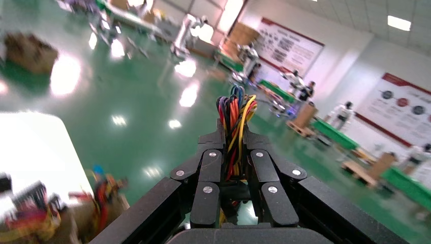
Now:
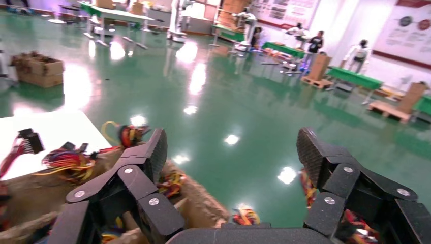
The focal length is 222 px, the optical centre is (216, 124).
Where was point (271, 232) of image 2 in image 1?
on the gripper
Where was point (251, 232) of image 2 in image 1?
on the gripper
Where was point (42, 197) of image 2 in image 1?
out of view
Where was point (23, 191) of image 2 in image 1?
out of view
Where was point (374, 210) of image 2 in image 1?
on the gripper
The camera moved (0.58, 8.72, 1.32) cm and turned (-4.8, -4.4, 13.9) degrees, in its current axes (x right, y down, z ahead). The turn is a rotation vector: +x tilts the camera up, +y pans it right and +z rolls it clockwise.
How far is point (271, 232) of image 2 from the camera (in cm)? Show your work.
Match in image 1: it moves with the camera, so can't triangulate
Depth by eye ≈ 6.7 cm
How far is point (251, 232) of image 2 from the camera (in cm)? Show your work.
Match in image 1: it moves with the camera, so can't triangulate
Depth by eye ≈ 6.7 cm
